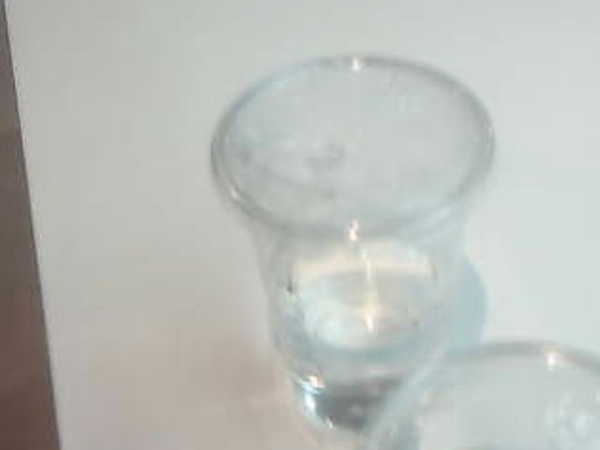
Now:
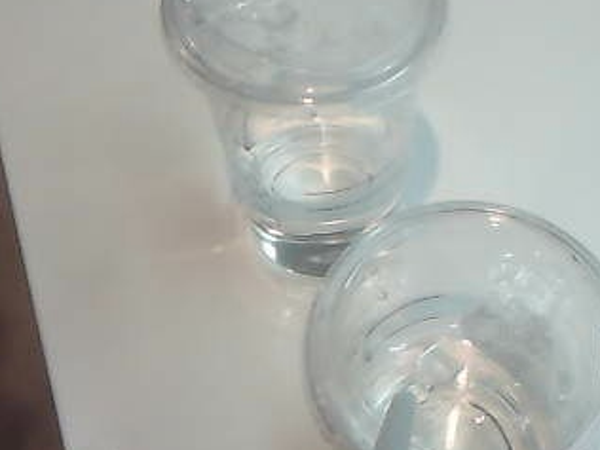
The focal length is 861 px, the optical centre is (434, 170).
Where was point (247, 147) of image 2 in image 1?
[291, 289]
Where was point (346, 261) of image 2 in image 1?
[391, 407]
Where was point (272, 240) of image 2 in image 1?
[312, 391]
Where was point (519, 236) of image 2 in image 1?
[578, 378]
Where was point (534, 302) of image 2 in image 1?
out of view
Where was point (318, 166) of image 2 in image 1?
[362, 311]
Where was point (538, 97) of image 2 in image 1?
[587, 245]
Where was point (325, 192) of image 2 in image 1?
[369, 339]
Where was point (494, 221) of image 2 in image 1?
[550, 360]
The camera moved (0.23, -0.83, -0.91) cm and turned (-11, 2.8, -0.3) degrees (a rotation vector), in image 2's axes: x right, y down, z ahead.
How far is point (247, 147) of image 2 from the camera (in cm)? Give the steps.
Same point in image 1: (291, 289)
Lens distortion: small
With the camera's turn undone = (291, 289) rotated by (11, -2.8, 0.3) degrees = (248, 122)
Disparity in y = 122 - 147 = -25 px
Pixels from centre = 122 - 170 = -48 px
Depth = (focal length * move down - pixels from centre * move ahead) / disparity = (861 * (-0.83) - (-48) * (-0.91)) / (-25) = (-714.63 - 43.68) / (-25) = -758.31 / (-25) = 30.3 cm
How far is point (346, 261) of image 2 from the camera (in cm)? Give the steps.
Same point in image 1: (391, 407)
Lens distortion: small
With the camera's turn undone = (391, 407) rotated by (11, -2.8, 0.3) degrees = (350, 236)
Disparity in y = 236 - 261 = -25 px
Pixels from centre = 236 - 170 = 66 px
Depth = (focal length * move down - pixels from centre * move ahead) / disparity = (861 * (-0.83) - 66 * (-0.91)) / (-25) = (-714.63 - (-60.06)) / (-25) = -654.57 / (-25) = 26.2 cm
